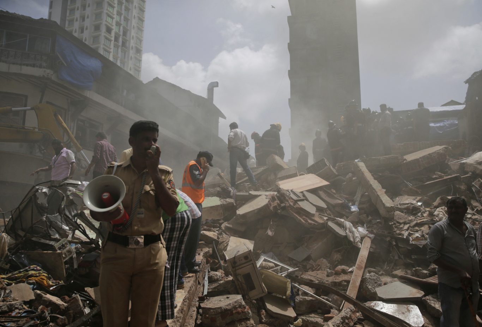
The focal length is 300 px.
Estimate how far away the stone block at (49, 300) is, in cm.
281.6
